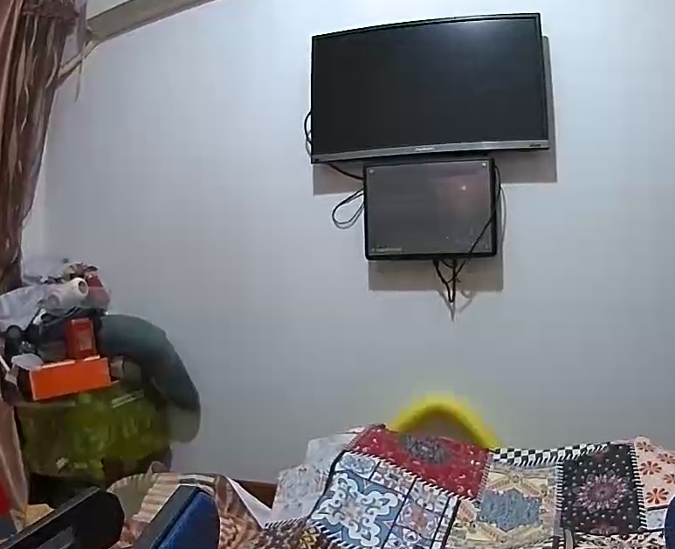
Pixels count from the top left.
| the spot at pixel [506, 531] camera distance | 2.4 ft |
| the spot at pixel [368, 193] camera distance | 5.3 ft |
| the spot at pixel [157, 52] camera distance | 6.5 ft |
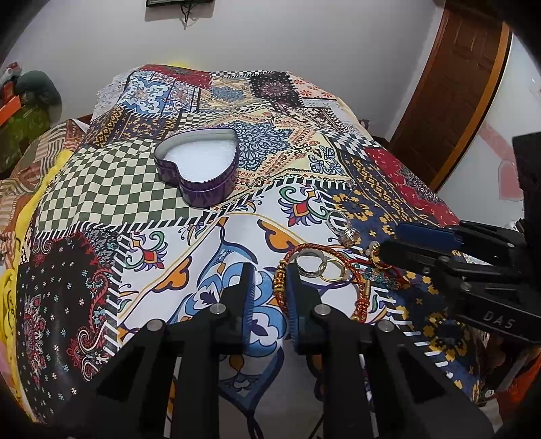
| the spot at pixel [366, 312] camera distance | 0.4 ft |
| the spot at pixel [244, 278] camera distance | 0.3 ft |
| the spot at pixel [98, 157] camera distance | 0.7 ft |
